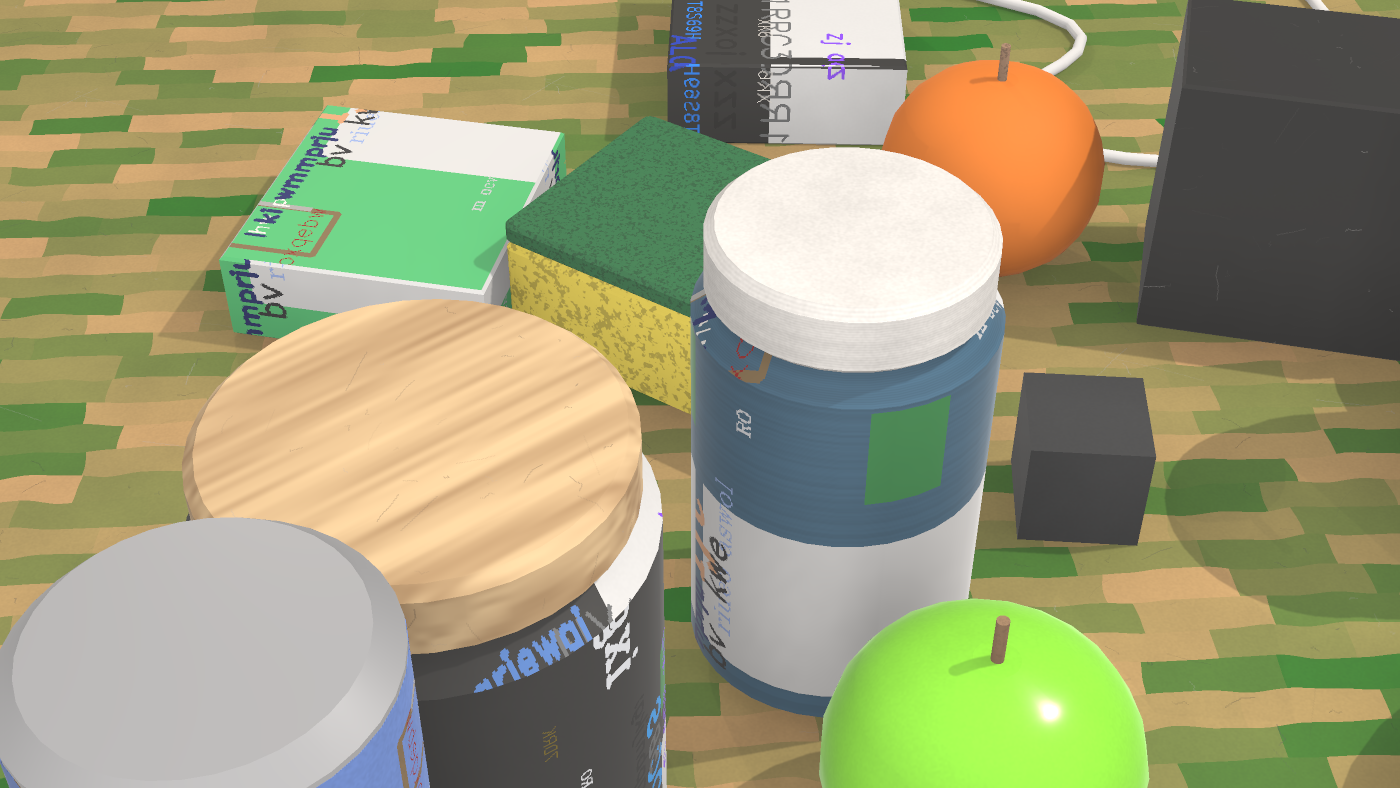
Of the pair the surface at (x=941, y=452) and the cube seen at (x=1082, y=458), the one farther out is the cube seen at (x=1082, y=458).
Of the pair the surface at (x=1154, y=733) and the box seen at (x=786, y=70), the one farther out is the box seen at (x=786, y=70).
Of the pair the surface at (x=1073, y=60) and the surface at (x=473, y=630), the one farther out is the surface at (x=1073, y=60).
